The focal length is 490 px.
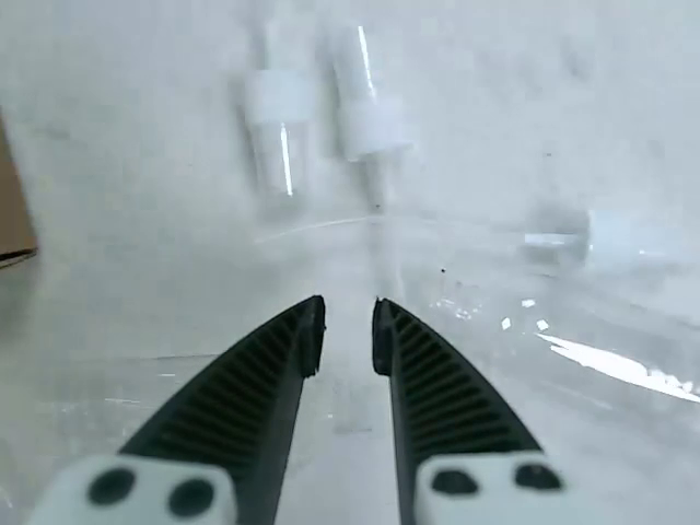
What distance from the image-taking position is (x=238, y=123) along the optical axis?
0.589 feet

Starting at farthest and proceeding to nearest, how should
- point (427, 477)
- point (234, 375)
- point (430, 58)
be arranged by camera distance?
point (430, 58)
point (234, 375)
point (427, 477)

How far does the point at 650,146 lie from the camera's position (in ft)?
0.56

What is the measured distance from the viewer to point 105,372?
0.20 metres

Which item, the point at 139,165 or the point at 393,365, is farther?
the point at 139,165

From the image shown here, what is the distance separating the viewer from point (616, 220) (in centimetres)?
17.4

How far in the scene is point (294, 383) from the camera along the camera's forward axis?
0.12 metres

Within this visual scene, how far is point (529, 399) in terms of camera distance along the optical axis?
186 mm

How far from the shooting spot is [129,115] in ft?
0.60

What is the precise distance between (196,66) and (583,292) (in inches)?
6.34

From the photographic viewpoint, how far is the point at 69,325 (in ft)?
0.64

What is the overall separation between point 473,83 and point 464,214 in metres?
0.05

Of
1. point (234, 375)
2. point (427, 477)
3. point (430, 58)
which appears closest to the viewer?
point (427, 477)

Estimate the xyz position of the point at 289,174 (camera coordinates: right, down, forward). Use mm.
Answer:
(-24, -31, 170)

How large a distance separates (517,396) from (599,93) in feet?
0.37

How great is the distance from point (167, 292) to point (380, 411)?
94mm

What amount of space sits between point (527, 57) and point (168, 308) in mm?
160

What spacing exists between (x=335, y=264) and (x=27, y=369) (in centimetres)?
13.2

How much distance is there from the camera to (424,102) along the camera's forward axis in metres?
0.17

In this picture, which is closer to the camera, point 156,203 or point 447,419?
point 447,419

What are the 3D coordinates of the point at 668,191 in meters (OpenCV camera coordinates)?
(0.108, -0.025, 0.173)

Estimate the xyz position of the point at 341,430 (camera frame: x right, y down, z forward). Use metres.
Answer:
(-0.007, 0.066, 0.194)
